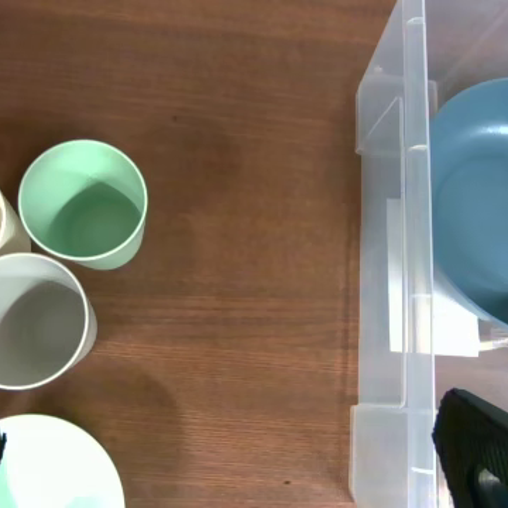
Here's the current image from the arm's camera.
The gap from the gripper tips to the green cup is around 0.286 m.
